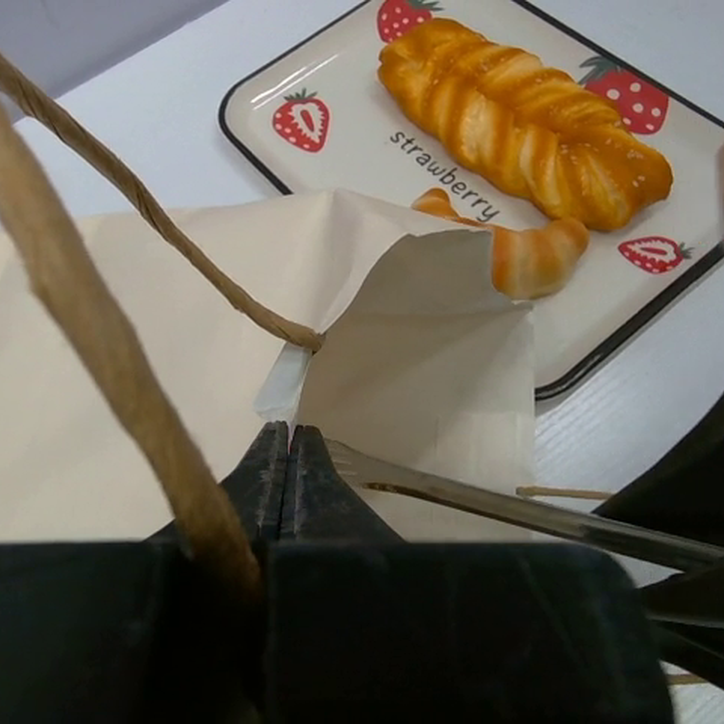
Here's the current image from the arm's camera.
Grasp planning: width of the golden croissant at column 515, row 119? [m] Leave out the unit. 0.095
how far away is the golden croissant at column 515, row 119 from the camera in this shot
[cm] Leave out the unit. 41.3
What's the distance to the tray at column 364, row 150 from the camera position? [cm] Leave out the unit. 45.8
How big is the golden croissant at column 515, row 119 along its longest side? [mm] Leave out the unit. 223
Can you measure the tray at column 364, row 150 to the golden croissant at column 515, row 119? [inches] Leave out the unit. 4.4
